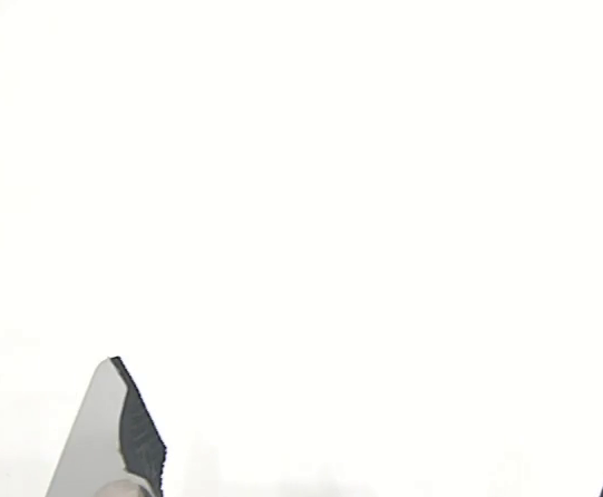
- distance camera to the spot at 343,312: 22.2 cm
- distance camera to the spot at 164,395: 20.4 cm
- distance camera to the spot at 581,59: 33.7 cm
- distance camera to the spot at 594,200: 25.8 cm
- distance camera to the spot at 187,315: 22.5 cm
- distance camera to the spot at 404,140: 28.7 cm
